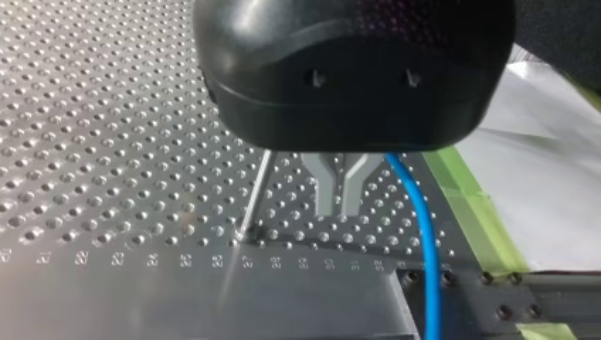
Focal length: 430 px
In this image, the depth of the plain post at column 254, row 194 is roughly 27.8 centimetres.
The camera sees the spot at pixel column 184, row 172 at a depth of 33.2 centimetres.
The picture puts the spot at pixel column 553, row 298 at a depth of 36.2 centimetres.
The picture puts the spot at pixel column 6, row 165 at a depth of 28.9 centimetres.
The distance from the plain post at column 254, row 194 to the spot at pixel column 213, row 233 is 4.6 centimetres.
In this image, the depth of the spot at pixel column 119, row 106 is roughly 36.2 centimetres.
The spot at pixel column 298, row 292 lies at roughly 28.5 centimetres from the camera.
